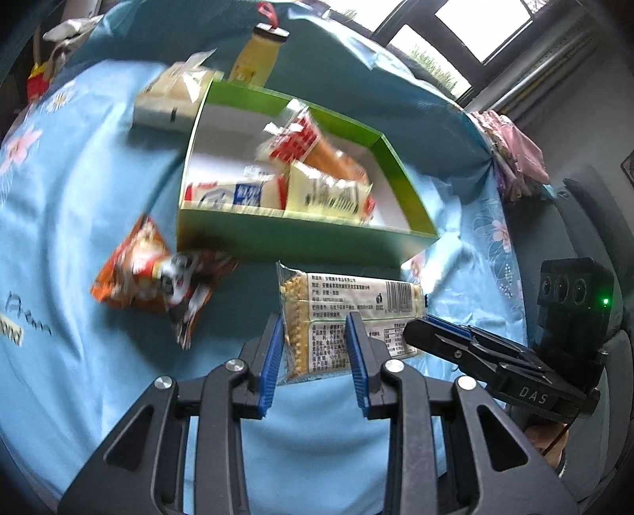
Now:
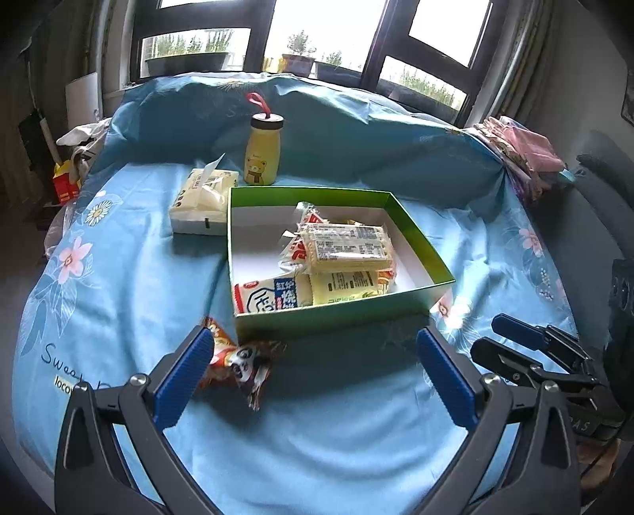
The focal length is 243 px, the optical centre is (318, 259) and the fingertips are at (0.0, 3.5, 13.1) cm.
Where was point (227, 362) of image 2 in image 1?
[156, 271]
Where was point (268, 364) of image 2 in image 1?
[210, 285]
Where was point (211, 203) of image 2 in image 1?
[184, 93]
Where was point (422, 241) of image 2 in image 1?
[407, 189]
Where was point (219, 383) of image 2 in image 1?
[142, 304]
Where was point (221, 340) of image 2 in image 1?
[155, 243]
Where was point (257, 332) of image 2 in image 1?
[203, 238]
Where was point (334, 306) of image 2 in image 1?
[304, 223]
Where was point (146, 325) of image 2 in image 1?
[72, 219]
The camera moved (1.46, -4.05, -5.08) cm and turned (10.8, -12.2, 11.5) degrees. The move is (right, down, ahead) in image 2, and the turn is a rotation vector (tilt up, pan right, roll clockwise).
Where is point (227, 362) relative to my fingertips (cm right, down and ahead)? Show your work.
In image 1: (156, 271)
Lens distortion: too large to triangulate
Depth: about 18.0 cm
Right of the camera: about -7.6 cm
Down from the camera: about 8.6 cm
Offset = (right, down, depth) - fingertips = (-7.6, 8.6, 18.0) - (0.0, 3.5, 13.1) = (-7.6, 5.1, 4.9) cm
Between the fingers? no
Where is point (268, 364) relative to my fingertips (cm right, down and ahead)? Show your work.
In image 1: (210, 285)
Lens distortion: too large to triangulate
Depth: about 20.9 cm
Right of the camera: about -4.7 cm
Down from the camera: about 9.9 cm
Offset = (right, down, depth) - fingertips = (-4.7, 9.9, 20.9) - (0.0, 3.5, 13.1) = (-4.7, 6.4, 7.8) cm
Between the fingers? no
